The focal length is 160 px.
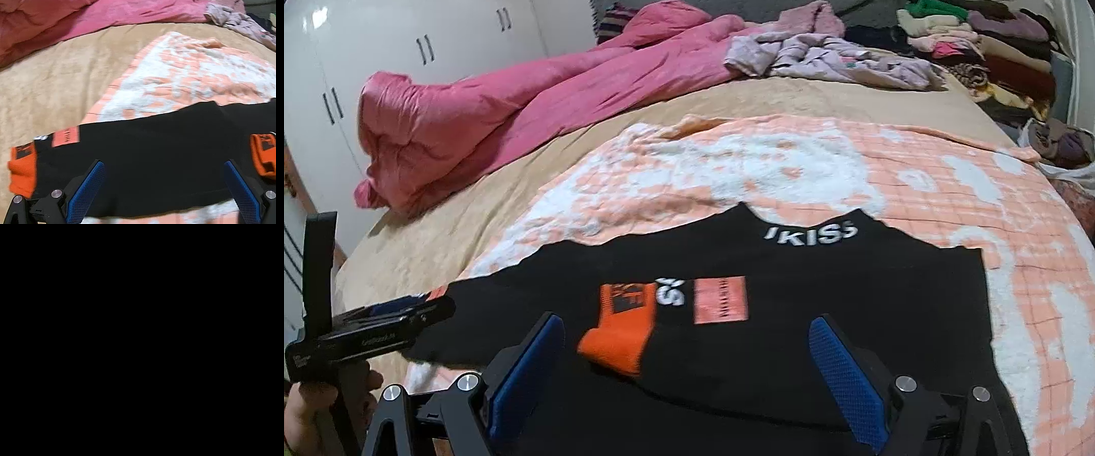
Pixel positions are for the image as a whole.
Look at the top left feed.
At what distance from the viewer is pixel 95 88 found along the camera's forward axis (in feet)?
0.964

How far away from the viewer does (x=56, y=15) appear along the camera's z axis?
1.451 feet

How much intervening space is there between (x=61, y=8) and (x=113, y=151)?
56.4 centimetres

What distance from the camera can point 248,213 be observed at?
0.054 metres

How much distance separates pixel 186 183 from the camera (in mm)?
155

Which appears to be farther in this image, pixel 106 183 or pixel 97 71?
pixel 97 71

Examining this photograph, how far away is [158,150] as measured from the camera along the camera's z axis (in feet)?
0.624

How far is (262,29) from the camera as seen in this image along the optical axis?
684 millimetres

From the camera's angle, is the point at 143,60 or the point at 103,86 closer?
the point at 103,86

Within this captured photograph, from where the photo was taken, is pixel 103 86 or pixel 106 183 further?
pixel 103 86

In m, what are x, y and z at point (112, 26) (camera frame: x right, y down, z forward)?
(-0.121, -0.365, 0.597)

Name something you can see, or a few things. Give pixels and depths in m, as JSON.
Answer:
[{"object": "blanket", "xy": [188, 80], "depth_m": 0.287}]

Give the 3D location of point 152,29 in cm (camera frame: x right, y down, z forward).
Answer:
(4.8, -33.2, 56.7)

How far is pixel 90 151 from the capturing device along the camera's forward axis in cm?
19.0

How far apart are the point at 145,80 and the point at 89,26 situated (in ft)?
1.487

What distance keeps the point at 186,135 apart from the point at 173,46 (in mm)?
319

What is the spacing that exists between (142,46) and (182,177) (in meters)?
0.389

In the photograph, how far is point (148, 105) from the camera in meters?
0.253
